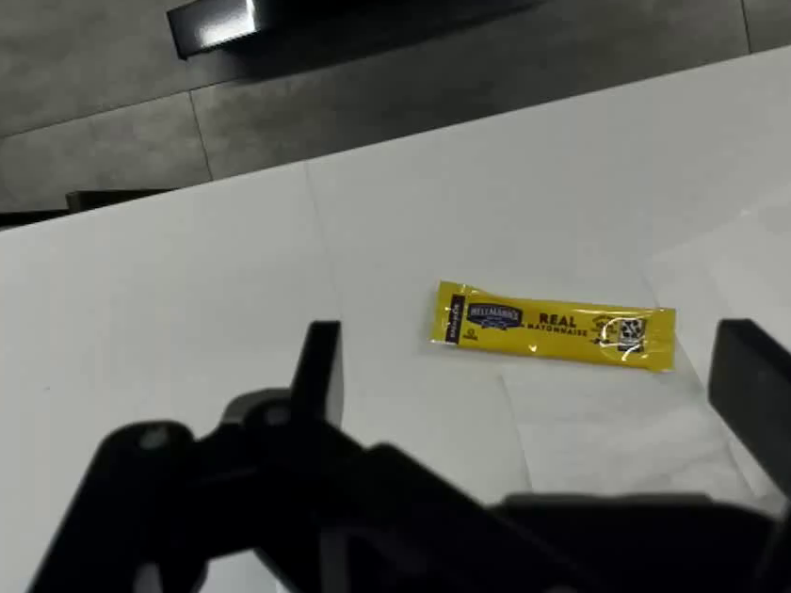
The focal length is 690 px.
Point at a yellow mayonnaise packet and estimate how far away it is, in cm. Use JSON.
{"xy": [555, 328], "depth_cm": 31.3}
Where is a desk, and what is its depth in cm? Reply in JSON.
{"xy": [75, 387], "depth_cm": 34.7}
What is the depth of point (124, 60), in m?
1.045
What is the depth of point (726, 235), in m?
0.308
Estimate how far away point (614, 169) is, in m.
0.310
